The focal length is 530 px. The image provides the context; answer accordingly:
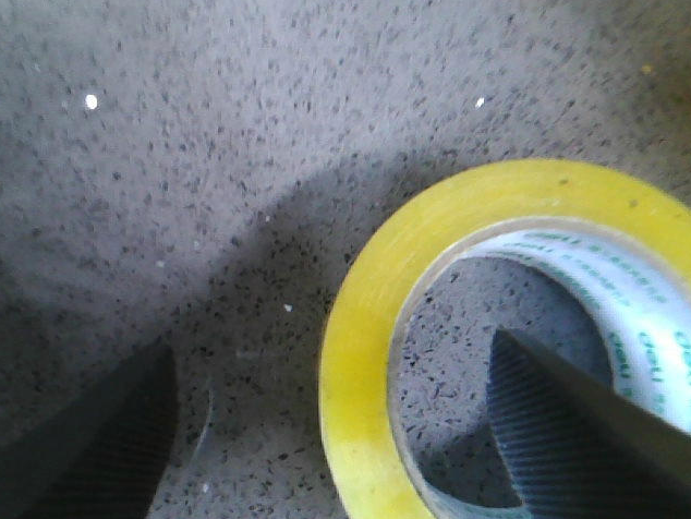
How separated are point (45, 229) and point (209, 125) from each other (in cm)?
6.3

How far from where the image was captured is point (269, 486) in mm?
168

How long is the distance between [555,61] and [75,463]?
0.627 feet

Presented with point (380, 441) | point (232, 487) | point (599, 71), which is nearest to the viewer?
point (380, 441)

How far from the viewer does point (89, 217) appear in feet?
0.585

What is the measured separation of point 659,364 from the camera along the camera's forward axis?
0.153 m

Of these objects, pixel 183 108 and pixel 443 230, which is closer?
pixel 443 230

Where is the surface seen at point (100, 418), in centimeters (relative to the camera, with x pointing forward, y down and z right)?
(7.9, 2.3, -3.5)

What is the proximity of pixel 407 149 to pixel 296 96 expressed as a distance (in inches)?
1.75

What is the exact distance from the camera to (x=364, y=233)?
18.1 centimetres

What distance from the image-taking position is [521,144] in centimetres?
18.8

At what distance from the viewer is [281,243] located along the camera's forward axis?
0.181 m

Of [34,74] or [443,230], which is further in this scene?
[34,74]

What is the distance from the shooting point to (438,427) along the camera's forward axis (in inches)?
6.78

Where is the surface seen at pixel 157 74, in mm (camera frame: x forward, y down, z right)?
(189, -66, -67)

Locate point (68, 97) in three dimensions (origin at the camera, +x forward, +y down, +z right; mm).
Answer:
(185, -56, -96)

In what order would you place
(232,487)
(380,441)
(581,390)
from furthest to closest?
(232,487) > (380,441) > (581,390)

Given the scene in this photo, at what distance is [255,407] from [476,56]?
0.476ft

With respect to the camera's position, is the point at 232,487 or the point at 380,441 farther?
the point at 232,487

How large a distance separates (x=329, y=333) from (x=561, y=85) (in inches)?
5.17

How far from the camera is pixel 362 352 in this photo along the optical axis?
12.5cm

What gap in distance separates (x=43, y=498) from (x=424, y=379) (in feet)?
0.419

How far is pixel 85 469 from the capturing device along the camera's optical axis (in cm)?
7.3
